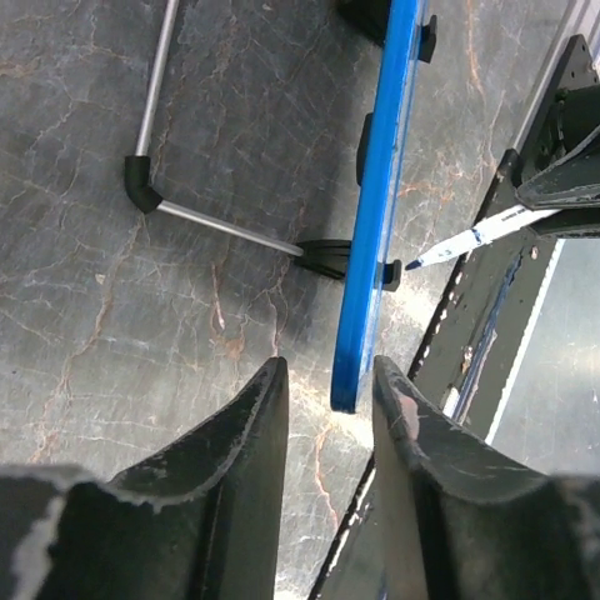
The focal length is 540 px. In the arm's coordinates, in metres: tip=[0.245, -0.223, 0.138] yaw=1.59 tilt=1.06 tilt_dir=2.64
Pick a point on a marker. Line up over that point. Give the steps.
Marker: at (516, 218)
Spot straight below the gripper: (141, 338)
Offset right in the image ≈ 0.109 m
Offset up in the image ≈ 0.051 m
Image right, in the arm's axes = (cos(yaw), sin(yaw)) = (cos(1.59), sin(1.59)) = (-0.019, 1.000)
Image up, in the arm's axes = (-sin(yaw), cos(yaw)) = (-1.000, -0.019)
Move = offset right * image right + offset up * image up = 0.109 * (-0.019, 1.000) + 0.051 * (-1.000, -0.019) = (-0.053, 0.108) m
Goal = tip + move = (0.245, -0.223) + (-0.053, 0.108) = (0.192, -0.115) m
Distance to move = sqrt((-0.053)^2 + 0.108^2) = 0.120 m
Lined up already (within 0.02 m)? 0.120 >= 0.02, so no
